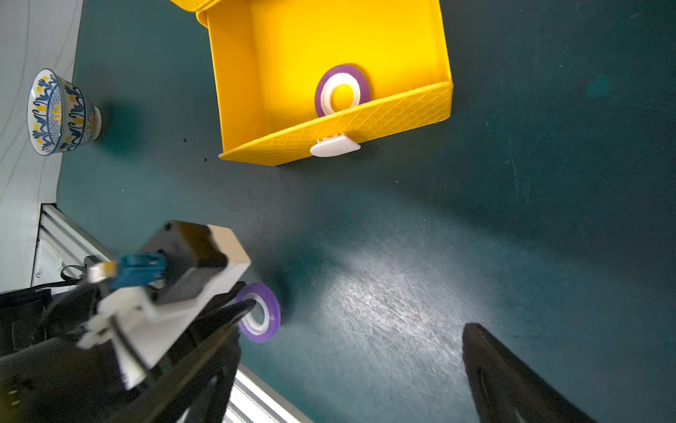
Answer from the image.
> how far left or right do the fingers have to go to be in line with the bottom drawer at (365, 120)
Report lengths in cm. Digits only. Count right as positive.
1.1
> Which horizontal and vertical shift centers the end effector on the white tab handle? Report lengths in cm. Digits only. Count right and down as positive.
[-1.1, -4.3]
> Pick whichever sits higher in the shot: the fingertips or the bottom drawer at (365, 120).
the bottom drawer at (365, 120)
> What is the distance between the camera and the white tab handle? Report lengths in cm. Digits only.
19.5
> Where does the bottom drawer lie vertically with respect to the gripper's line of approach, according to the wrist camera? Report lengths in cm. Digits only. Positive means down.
-6.4
